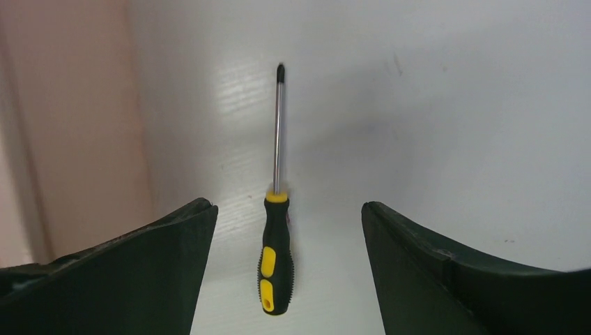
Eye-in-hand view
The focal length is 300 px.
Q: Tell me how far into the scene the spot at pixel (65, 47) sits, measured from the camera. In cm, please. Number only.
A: 21.6
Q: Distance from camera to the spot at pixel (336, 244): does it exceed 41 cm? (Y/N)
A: N
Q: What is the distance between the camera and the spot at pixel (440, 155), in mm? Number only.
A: 246
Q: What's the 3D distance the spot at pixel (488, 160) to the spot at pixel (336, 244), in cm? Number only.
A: 14.5
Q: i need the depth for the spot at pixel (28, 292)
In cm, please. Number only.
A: 4.8
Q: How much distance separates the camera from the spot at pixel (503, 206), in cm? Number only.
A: 25.6
